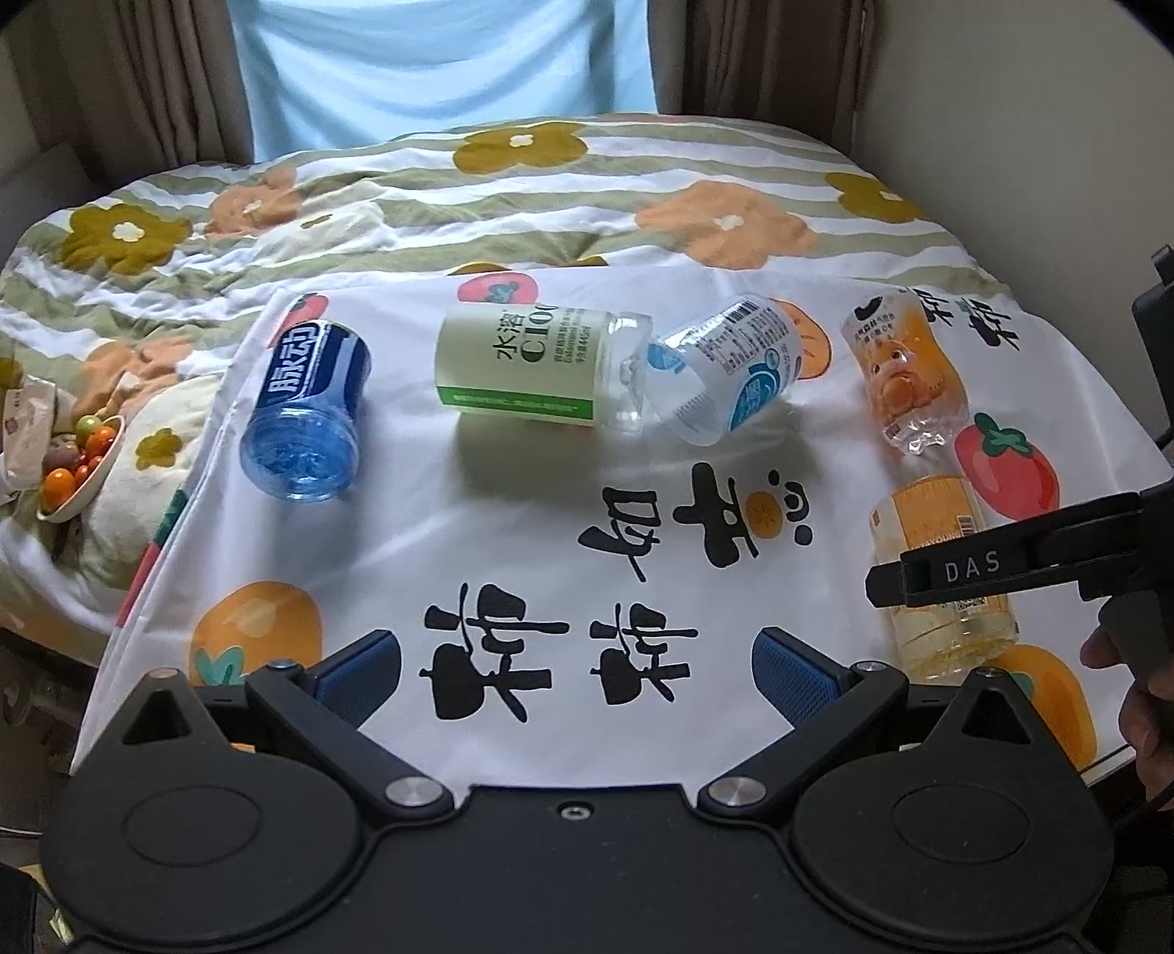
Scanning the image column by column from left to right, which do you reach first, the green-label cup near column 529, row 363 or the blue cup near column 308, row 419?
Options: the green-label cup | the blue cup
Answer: the blue cup
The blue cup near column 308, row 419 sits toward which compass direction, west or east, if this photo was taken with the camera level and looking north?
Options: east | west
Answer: west
